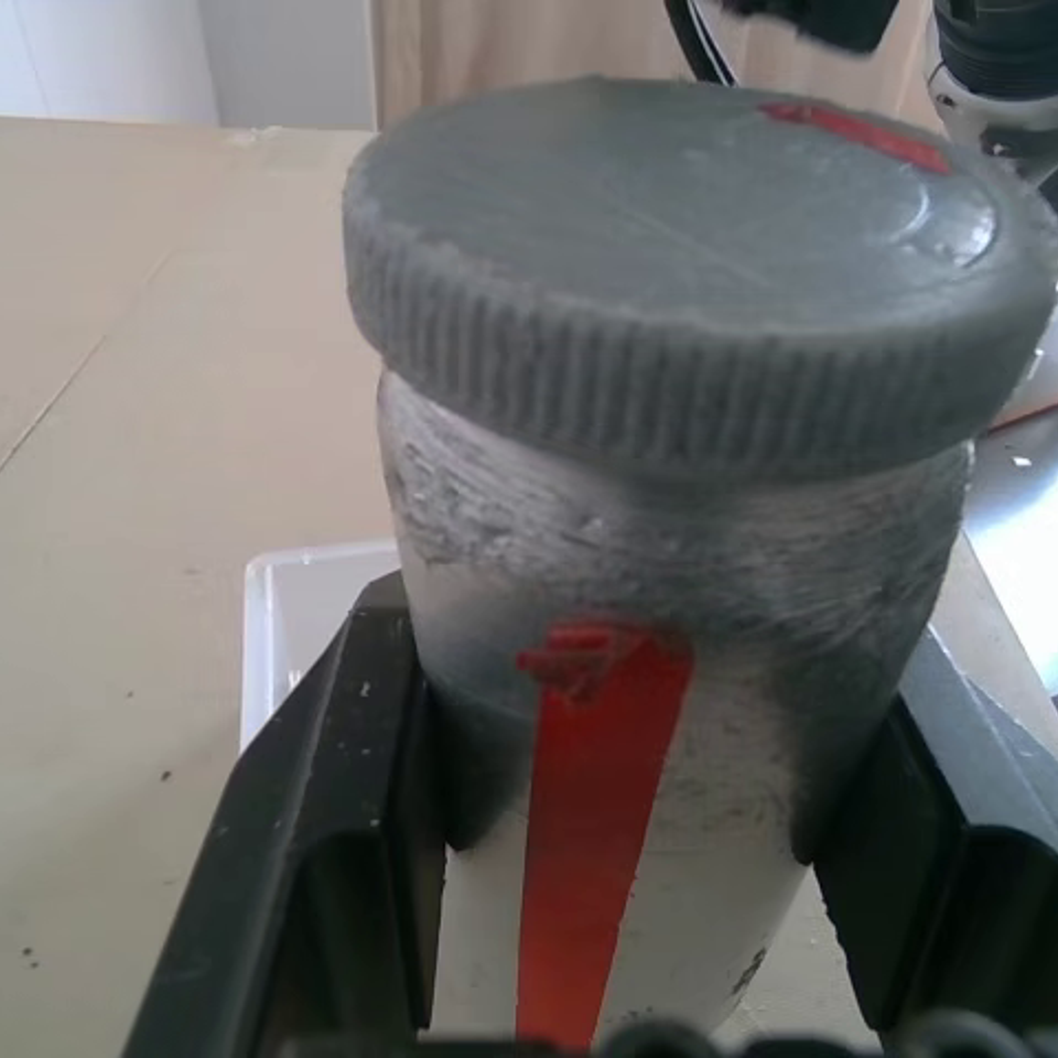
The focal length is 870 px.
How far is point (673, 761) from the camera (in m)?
0.06
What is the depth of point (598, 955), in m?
0.08
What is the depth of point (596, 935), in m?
0.08
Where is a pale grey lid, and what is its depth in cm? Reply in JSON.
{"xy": [560, 325], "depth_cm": 5.2}
